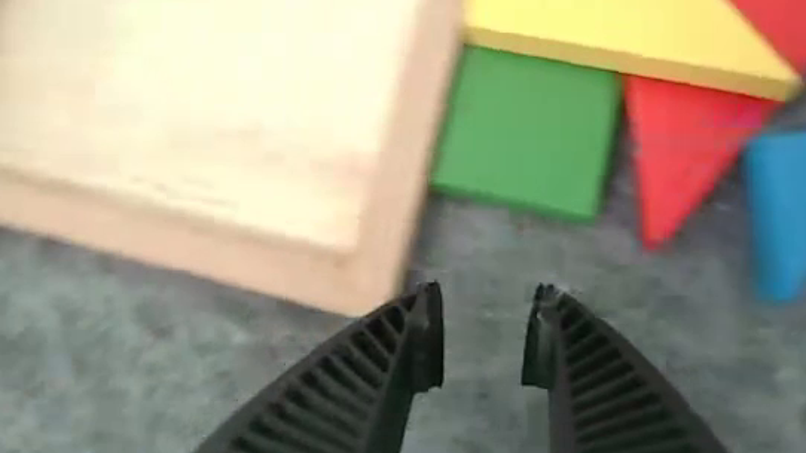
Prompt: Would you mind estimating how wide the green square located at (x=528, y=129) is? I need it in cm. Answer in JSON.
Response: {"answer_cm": 3.7}

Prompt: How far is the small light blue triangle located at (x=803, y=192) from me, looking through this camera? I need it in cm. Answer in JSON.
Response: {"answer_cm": 14.1}

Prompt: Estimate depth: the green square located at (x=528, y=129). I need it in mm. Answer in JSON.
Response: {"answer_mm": 148}

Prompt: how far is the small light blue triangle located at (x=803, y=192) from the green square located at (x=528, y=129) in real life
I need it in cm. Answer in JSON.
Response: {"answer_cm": 5.9}

